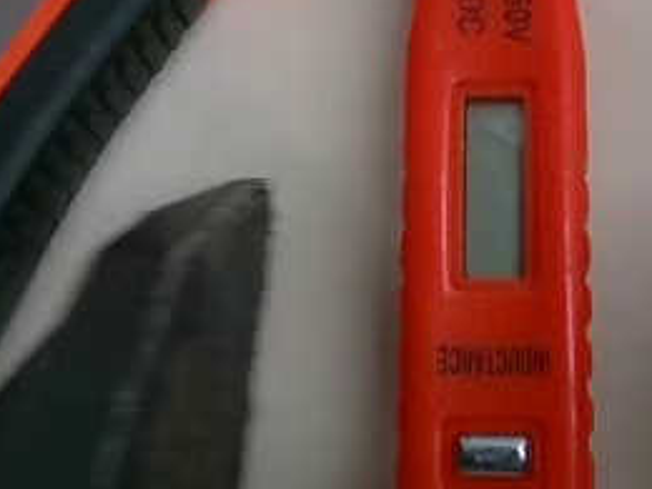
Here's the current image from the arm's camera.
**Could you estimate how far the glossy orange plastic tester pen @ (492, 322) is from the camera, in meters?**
0.092m

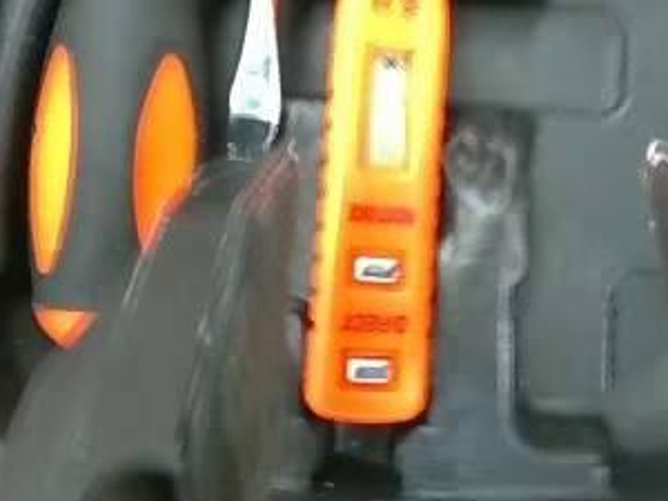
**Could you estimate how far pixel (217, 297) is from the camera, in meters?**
0.068m

